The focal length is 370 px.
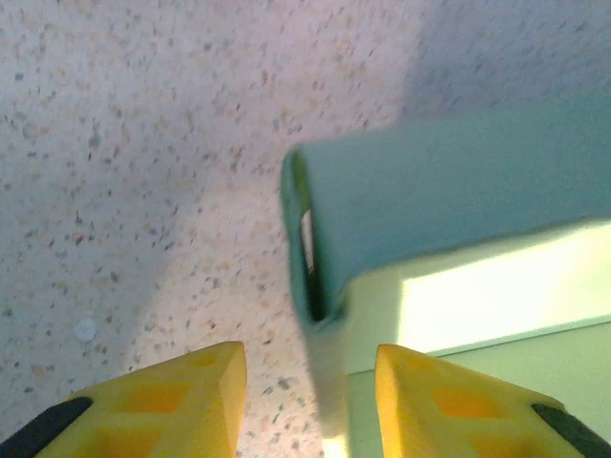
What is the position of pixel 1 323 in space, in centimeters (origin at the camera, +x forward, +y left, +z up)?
(12.5, 10.3, -3.2)

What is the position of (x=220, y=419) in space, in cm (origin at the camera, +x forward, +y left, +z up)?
(7.1, 1.6, -3.7)

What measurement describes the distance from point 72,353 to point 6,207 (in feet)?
0.192

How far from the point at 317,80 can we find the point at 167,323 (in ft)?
0.396

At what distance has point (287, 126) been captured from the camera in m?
0.160

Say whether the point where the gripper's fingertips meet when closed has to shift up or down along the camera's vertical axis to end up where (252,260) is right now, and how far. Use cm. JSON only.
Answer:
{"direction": "up", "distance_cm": 2.2}

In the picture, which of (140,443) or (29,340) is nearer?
(140,443)

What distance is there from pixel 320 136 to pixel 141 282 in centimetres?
9.3

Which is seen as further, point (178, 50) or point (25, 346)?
point (178, 50)

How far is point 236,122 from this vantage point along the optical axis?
0.514ft

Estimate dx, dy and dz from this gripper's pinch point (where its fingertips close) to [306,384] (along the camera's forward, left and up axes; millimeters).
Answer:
(45, 1, -24)

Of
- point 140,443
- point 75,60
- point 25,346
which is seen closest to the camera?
point 140,443

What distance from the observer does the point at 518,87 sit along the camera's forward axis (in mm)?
188

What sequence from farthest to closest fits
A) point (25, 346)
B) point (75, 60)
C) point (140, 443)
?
point (75, 60), point (25, 346), point (140, 443)

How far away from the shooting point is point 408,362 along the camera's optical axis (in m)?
0.079

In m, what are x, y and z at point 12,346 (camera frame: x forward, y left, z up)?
(0.124, 0.099, -0.040)

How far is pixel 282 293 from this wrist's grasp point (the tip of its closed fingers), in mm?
53

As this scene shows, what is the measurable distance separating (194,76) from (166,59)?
0.54 inches

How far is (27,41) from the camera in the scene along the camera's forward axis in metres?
0.148

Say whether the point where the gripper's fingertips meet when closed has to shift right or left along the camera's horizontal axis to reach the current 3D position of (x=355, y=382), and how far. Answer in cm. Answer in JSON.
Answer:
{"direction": "right", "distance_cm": 1.8}

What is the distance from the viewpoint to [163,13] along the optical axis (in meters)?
0.162

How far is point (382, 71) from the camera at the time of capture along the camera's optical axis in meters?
0.176

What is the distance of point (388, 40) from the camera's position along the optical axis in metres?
0.180

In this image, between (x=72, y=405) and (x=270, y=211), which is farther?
(x=270, y=211)

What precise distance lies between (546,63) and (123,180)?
8.53 inches

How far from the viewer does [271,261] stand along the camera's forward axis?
5.75 inches

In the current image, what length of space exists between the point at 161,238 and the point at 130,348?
0.134ft
